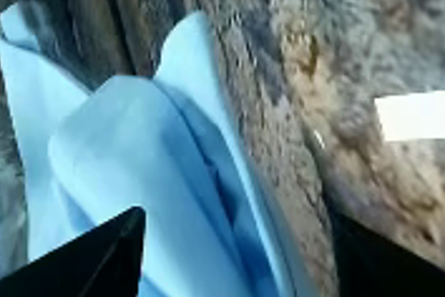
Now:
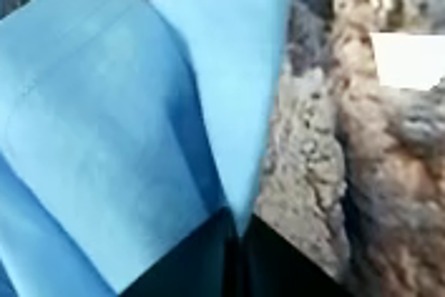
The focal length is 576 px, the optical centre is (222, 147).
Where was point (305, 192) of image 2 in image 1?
[299, 194]
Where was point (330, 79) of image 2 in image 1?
[292, 103]
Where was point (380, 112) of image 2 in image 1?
[324, 119]
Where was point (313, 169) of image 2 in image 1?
[299, 175]
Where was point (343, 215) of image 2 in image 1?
[325, 207]
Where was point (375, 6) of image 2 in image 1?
[302, 44]
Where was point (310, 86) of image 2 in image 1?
[283, 111]
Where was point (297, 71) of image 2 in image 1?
[275, 103]
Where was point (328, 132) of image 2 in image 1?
[301, 143]
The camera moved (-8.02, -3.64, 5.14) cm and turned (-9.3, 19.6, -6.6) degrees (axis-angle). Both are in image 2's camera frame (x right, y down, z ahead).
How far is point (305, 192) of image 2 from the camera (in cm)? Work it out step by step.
Same point in image 1: (299, 194)
Lens distortion: small
Corrected for the turn = (299, 194) rotated by (9.3, -19.6, 6.6) degrees = (99, 97)
Shift in x = 99 − 305 = -206 px
Pixels from centre = 99 − 222 = -123 px
Depth = (focal length × move right − pixels from centre × move ahead) ÷ shift = (576 × (-8.02) − (-123) × 5.14) ÷ (-206) = (-4619.52 − (-632.22)) ÷ (-206) = -3987.3 ÷ (-206) = 19.4 cm
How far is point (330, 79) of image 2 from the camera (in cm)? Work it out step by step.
Same point in image 1: (292, 103)
Lens distortion: small
Corrected for the turn = (292, 103) rotated by (9.3, -19.6, 6.6) degrees = (102, 2)
Shift in x = 102 − 330 = -228 px
Pixels from centre = 102 − 222 = -120 px
Depth = (focal length × move right − pixels from centre × move ahead) ÷ shift = (576 × (-8.02) − (-120) × 5.14) ÷ (-228) = (-4619.52 − (-616.8)) ÷ (-228) = -4002.72 ÷ (-228) = 17.6 cm
